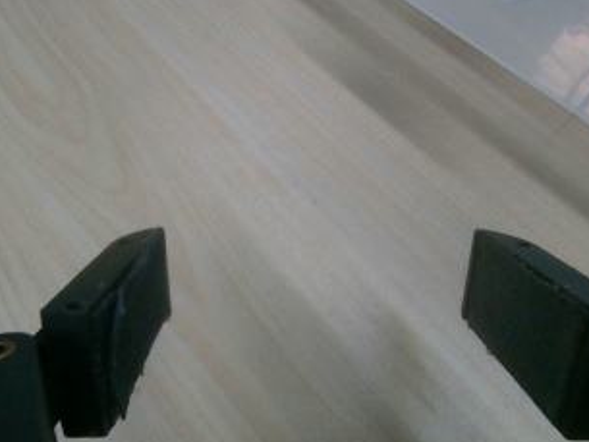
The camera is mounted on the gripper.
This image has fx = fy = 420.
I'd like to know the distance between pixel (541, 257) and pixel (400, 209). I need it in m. Close to 0.066 metres.
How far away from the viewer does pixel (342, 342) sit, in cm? About 12.7 centimetres from the camera.
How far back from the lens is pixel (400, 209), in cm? The depth is 14.7 centimetres.
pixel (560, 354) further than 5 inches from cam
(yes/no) No
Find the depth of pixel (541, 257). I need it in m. 0.083 metres.
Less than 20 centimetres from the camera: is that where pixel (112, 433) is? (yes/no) Yes
